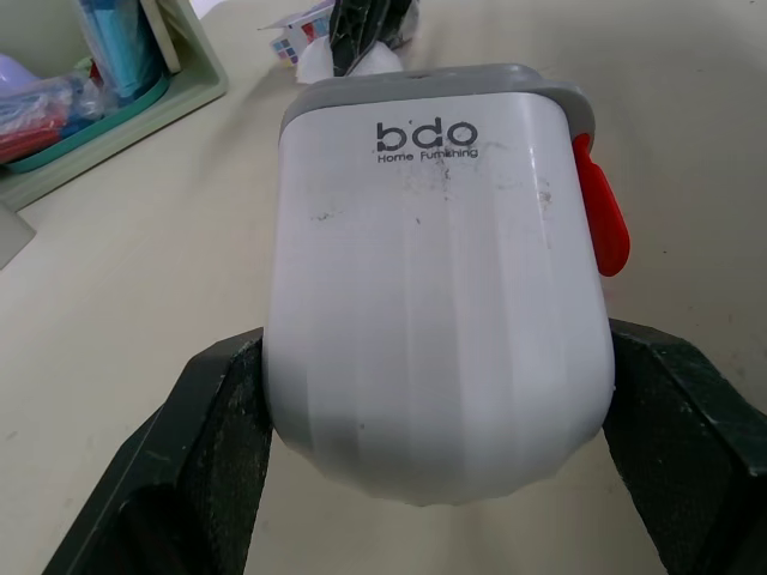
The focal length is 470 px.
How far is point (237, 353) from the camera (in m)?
0.077
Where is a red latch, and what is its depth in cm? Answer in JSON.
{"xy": [611, 240], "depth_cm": 9.7}
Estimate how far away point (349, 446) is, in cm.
7.3
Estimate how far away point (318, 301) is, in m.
0.079
